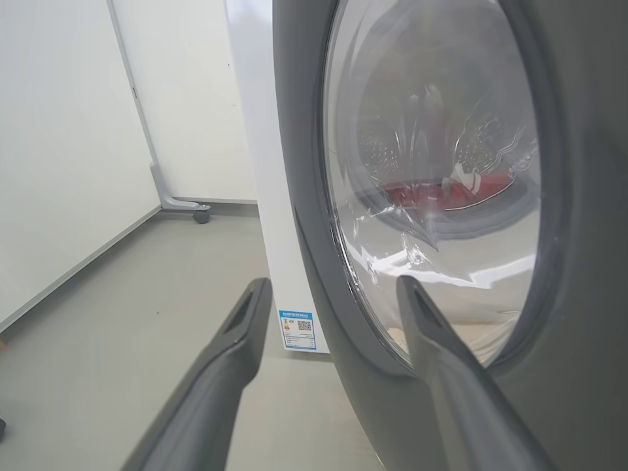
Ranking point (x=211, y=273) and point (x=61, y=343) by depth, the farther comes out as point (x=211, y=273).
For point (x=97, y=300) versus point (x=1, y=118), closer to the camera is point (x=1, y=118).
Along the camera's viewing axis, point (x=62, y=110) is 0.81 m out.
